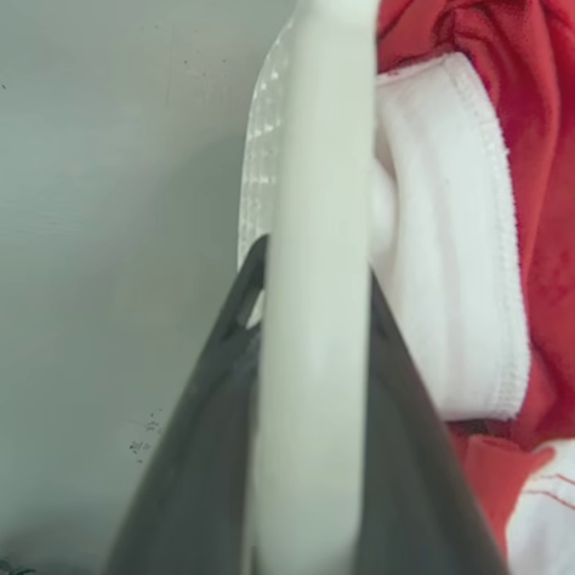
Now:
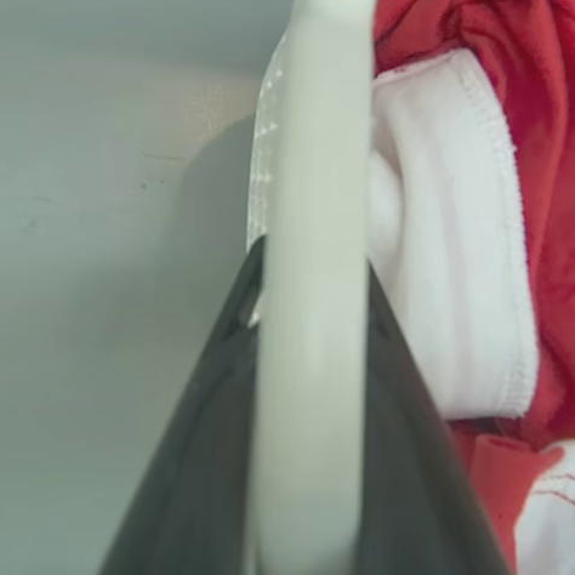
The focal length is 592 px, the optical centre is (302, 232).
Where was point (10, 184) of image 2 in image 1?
[17, 19]
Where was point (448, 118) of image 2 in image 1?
moved
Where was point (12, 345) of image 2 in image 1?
[22, 113]
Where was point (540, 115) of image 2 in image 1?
moved
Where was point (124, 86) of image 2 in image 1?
out of view
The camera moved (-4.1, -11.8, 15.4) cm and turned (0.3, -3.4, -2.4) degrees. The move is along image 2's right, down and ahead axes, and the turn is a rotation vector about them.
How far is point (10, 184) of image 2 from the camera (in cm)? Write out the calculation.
Same point in image 1: (17, 19)
Lens distortion: small
With the camera's turn undone = (17, 19) rotated by (-0.3, 3.4, 2.4) degrees = (68, 17)
Disparity in y = 17 - 184 = -167 px
Pixels from centre = 17 - 232 = -215 px
Depth = (focal length * move down - pixels from centre * move ahead) / disparity = (592 * (-11.8) - (-215) * 15.4) / (-167) = (-6985.6 - (-3311)) / (-167) = -3674.6 / (-167) = 22.0 cm
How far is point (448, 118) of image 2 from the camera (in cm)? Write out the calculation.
Same point in image 1: it moved, so can't triangulate
Estimated depth ~ 11.7 cm
